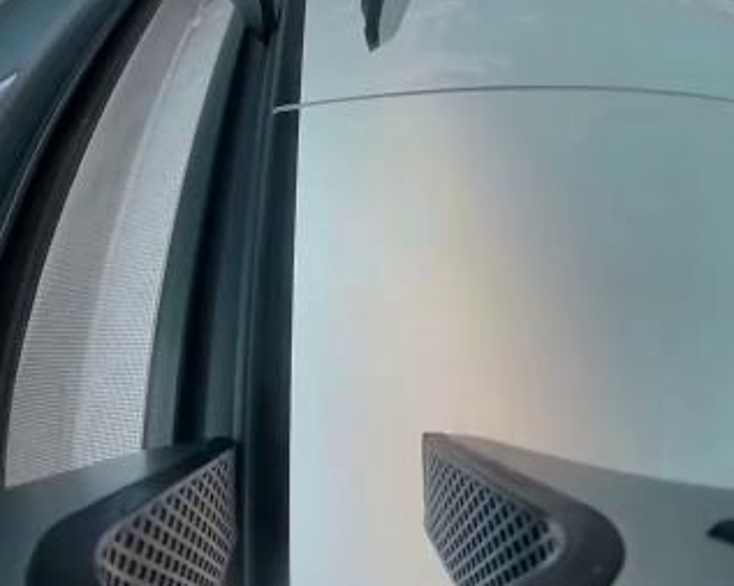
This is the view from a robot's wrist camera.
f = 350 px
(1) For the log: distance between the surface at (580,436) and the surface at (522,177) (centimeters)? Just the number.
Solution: 15.3
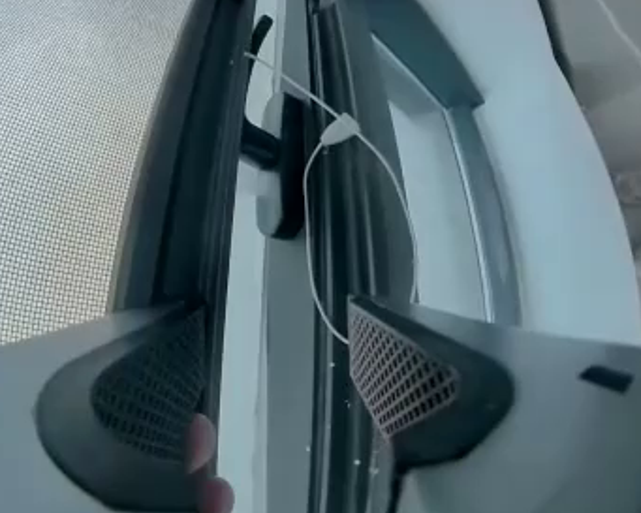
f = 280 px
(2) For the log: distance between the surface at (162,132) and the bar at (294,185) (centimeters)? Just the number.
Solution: 7.8
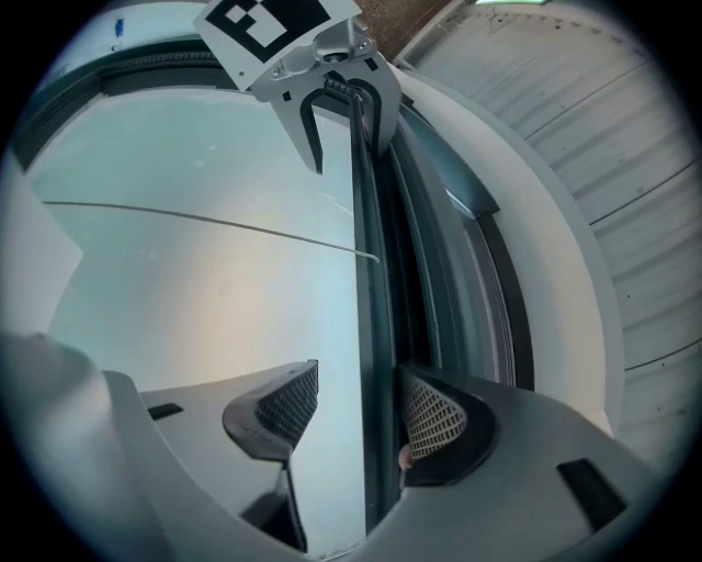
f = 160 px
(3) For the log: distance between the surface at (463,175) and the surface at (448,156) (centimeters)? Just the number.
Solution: 10.9
